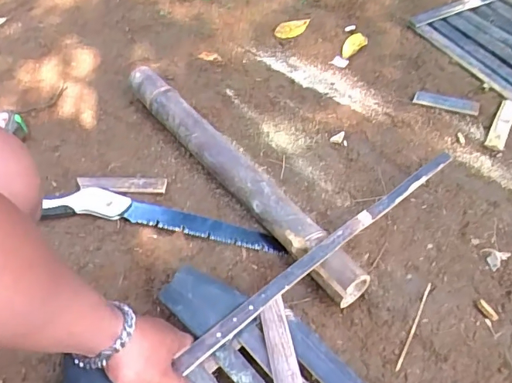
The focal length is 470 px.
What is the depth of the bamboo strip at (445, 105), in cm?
86.9
